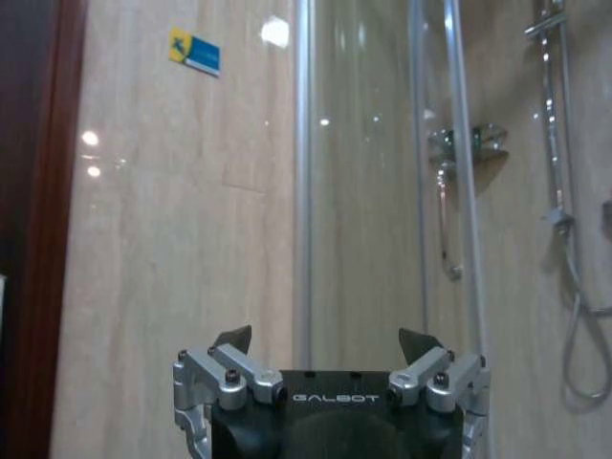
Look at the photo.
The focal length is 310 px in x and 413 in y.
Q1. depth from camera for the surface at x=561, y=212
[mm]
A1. ~1001 mm.

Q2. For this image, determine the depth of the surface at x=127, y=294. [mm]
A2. ~605 mm.

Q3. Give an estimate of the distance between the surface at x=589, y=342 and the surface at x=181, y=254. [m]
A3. ~1.186 m.

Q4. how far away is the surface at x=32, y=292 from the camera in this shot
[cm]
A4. ~52.2 cm.

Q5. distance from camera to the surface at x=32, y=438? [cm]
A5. ~50.0 cm.

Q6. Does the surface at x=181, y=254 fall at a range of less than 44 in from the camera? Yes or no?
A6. Yes.

